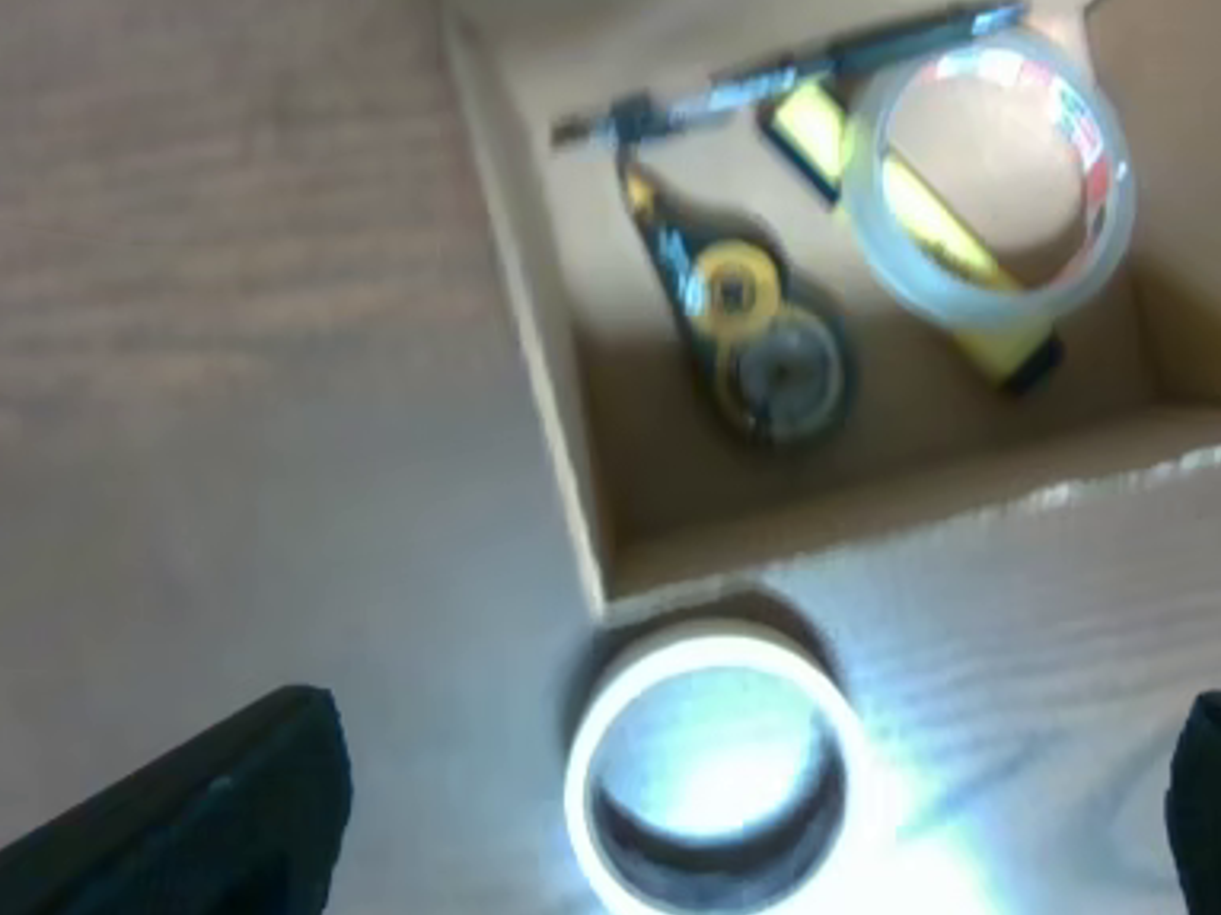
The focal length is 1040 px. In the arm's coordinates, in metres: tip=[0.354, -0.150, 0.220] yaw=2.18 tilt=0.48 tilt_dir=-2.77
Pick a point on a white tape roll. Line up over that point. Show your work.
White tape roll: at (690, 894)
Going straight down, the gripper lands at: (658, 496)
Gap right in the image ≈ 0.010 m
Gap up in the image ≈ -0.122 m
Image right, in the arm's axes = (cos(yaw), sin(yaw)) = (cos(2.18), sin(2.18)) = (-0.572, 0.820)
Image up, in the arm's axes = (-sin(yaw), cos(yaw)) = (-0.820, -0.572)
Move = gap right * image right + gap up * image up = 0.010 * (-0.572, 0.820) + (-0.122) * (-0.820, -0.572) = (0.094, 0.078) m
Goal = tip + move = (0.354, -0.150) + (0.094, 0.078) = (0.448, -0.072) m
Length of the move = sqrt(0.094^2 + 0.078^2) = 0.122 m
Already lined up (within 0.02 m)? 0.122 >= 0.02, so no
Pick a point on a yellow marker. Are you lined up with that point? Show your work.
Yellow marker: at (1015, 352)
Going straight down, the gripper lands at: (658, 496)
Gap right in the image ≈ 0.108 m
Gap up in the image ≈ 0.045 m
Image right, in the arm's axes = (cos(yaw), sin(yaw)) = (cos(2.18), sin(2.18)) = (-0.572, 0.820)
Image up, in the arm's axes = (-sin(yaw), cos(yaw)) = (-0.820, -0.572)
Move = gap right * image right + gap up * image up = 0.108 * (-0.572, 0.820) + 0.045 * (-0.820, -0.572) = (-0.099, 0.063) m
Goal = tip + move = (0.354, -0.150) + (-0.099, 0.063) = (0.255, -0.087) m
Length of the move = sqrt((-0.099)^2 + 0.063^2) = 0.117 m
Lined up (within 0.02 m)? 0.117 >= 0.02, so no
